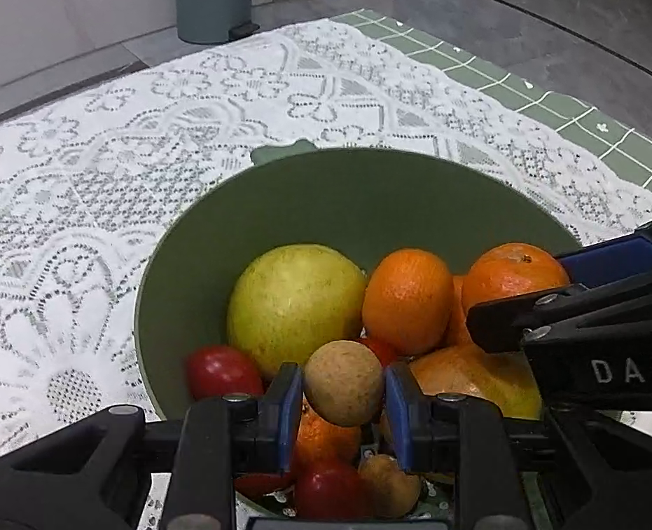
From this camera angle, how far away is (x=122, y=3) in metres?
1.428

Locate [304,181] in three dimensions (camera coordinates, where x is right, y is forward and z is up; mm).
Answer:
(-11, 260, 41)

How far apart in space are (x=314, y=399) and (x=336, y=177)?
5.56 inches

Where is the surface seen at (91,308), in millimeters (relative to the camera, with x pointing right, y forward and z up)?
(-138, 285, -26)

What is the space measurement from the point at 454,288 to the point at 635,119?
5.026ft

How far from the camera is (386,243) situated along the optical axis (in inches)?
11.05

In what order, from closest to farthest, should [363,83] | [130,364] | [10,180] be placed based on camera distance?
[130,364] → [10,180] → [363,83]

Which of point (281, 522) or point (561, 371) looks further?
point (561, 371)

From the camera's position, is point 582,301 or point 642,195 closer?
point 582,301

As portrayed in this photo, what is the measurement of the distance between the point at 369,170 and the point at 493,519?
22.0 centimetres

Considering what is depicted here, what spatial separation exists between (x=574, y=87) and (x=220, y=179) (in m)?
1.509

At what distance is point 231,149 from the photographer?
39.7cm

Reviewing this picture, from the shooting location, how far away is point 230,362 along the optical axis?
21.7 centimetres

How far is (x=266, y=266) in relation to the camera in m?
0.236

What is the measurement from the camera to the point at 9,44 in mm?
1258

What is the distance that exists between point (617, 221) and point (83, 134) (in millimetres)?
444

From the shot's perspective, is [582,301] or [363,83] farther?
[363,83]

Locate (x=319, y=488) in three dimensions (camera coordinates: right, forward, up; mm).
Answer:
(-3, 185, -84)

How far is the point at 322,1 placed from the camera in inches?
72.50

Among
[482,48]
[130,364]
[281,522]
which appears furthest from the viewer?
[482,48]

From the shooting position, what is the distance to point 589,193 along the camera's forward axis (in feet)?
1.259

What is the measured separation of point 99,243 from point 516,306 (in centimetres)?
27.0

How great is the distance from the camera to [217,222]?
235 millimetres
